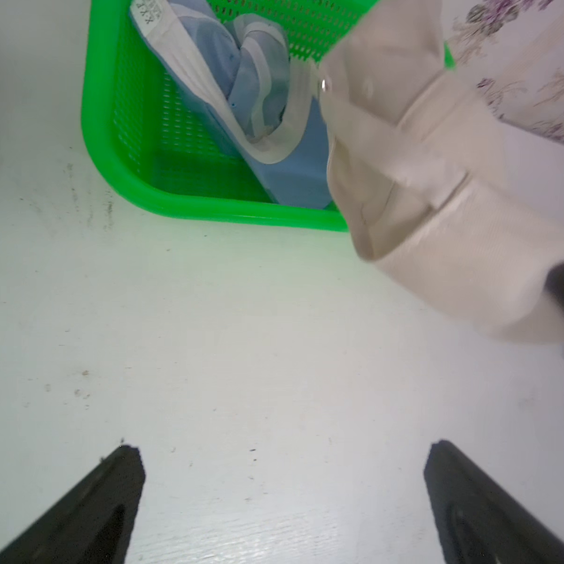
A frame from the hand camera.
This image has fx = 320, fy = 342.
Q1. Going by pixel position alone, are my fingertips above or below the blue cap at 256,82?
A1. Below.

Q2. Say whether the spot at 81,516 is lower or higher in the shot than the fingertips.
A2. Lower.

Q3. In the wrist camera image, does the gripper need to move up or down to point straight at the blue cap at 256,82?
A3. Up.

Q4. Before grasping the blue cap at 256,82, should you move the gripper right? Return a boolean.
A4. False

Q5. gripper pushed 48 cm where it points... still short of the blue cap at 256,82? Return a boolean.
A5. False

